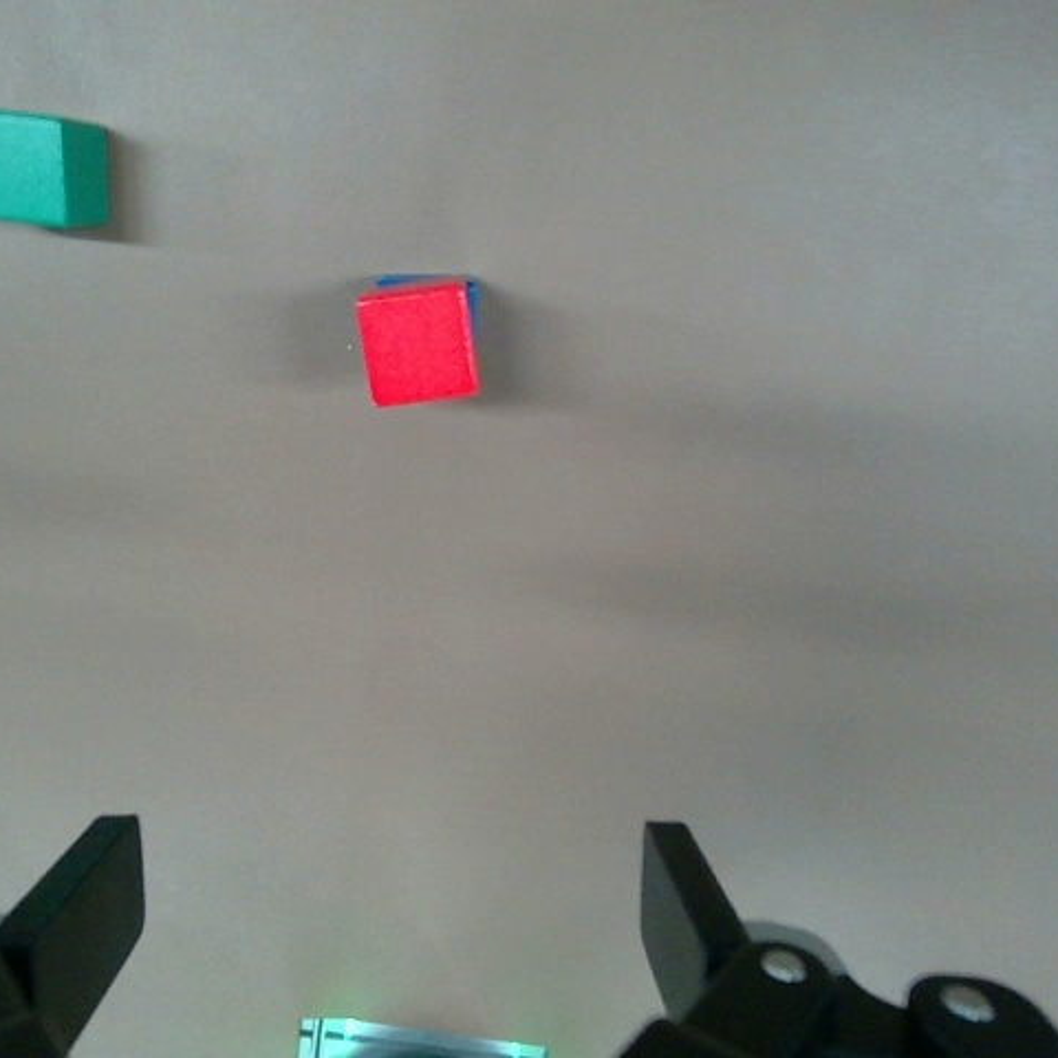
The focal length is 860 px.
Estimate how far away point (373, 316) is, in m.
0.383
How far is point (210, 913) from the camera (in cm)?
62.7
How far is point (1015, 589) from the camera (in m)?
0.519
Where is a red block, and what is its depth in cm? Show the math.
Location: (415, 325)
Endpoints: (410, 284), (424, 400)
Size in pixels = √((424 - 410)² + (400 - 284)²) = 117 px
Actual size ≈ 5.2 cm
Distance = focal length · actual size / size in pixels = 860 · 5.2 / 117 = 38.2 cm
